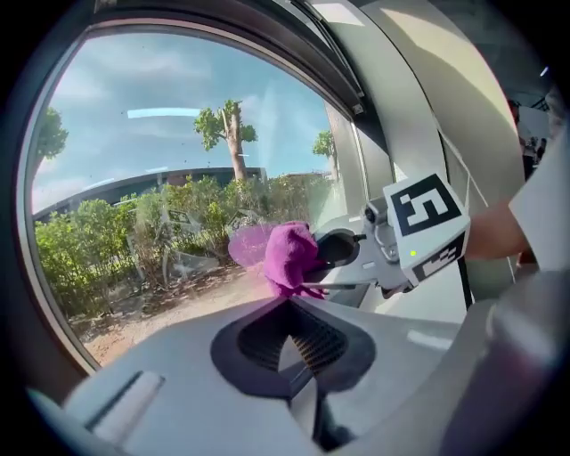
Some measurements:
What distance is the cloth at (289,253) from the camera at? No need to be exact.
roughly 14 cm

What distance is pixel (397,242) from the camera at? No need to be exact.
roughly 10 cm

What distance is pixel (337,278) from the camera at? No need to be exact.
roughly 15 cm

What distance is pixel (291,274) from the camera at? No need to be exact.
roughly 15 cm

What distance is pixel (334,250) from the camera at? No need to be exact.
roughly 18 cm

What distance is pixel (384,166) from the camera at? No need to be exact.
roughly 48 cm

